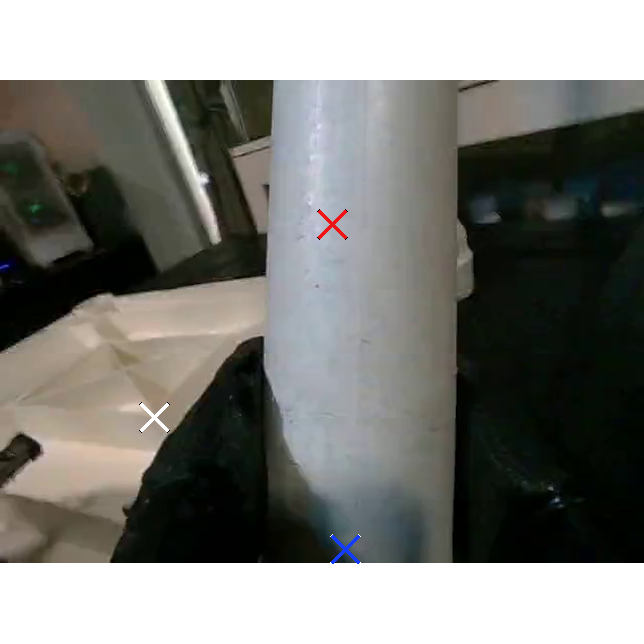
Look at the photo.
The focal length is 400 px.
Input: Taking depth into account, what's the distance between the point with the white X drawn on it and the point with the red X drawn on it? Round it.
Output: 10 inches
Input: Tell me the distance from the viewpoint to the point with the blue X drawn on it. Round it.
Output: 3 inches
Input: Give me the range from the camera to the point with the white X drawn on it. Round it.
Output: 11 inches
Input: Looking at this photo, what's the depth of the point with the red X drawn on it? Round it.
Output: 3 inches
